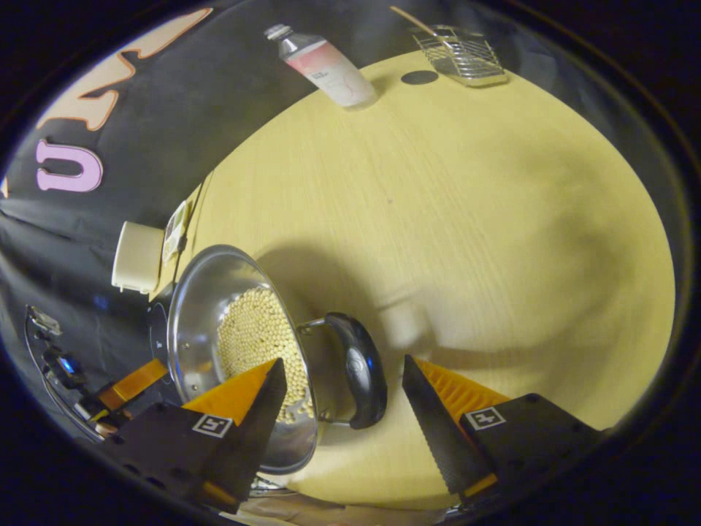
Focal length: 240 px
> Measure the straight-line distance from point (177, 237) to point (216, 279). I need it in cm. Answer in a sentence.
The Euclidean distance from point (177, 237) to point (216, 279) measures 35.7 cm.
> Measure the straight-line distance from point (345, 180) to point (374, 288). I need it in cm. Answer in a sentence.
The Euclidean distance from point (345, 180) to point (374, 288) measures 13.3 cm.
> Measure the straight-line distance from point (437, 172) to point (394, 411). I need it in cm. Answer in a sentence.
The Euclidean distance from point (437, 172) to point (394, 411) measures 23.2 cm.
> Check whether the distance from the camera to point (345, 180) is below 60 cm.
Yep.
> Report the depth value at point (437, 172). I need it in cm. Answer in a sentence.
The range from the camera to point (437, 172) is 18.1 cm.
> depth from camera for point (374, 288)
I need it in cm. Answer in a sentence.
The camera sees point (374, 288) at a depth of 19.0 cm.
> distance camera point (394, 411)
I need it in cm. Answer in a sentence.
The camera is separated from point (394, 411) by 15.4 cm.
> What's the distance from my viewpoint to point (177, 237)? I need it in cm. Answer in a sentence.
The depth of point (177, 237) is 46.2 cm.
